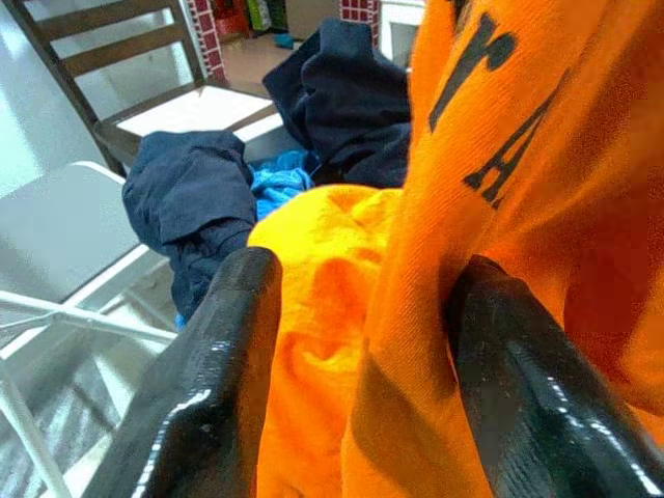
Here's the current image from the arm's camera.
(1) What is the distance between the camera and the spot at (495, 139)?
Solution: Around 0.064 m.
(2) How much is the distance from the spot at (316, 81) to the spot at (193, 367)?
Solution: Around 0.333 m.
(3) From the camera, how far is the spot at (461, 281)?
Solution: Around 0.089 m.
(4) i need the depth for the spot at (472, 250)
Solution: Around 0.079 m.
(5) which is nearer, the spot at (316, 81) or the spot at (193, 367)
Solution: The spot at (193, 367).
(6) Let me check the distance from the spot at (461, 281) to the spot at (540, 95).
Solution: Around 0.040 m.
